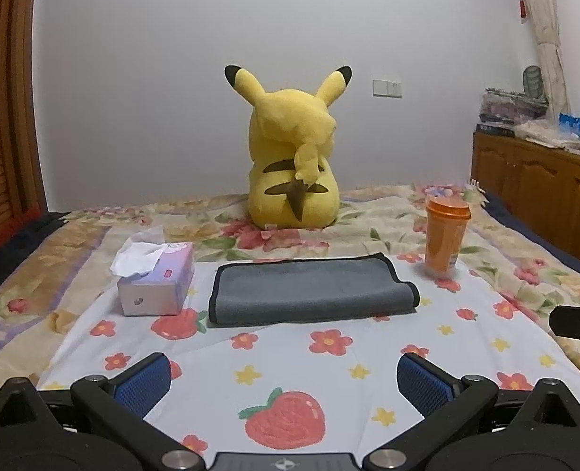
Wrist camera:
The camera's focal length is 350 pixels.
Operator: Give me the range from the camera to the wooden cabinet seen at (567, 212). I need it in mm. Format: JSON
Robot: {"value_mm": 1223}
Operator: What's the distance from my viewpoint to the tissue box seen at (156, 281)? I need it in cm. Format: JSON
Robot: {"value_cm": 47}
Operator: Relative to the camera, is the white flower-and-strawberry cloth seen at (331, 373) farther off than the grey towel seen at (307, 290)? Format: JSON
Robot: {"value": false}
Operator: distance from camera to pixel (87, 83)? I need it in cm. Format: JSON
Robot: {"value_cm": 156}
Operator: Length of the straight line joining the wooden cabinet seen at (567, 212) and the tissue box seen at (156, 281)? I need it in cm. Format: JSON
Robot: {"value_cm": 164}
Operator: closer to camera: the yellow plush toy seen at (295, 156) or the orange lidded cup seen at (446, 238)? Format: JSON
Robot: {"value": "orange lidded cup"}
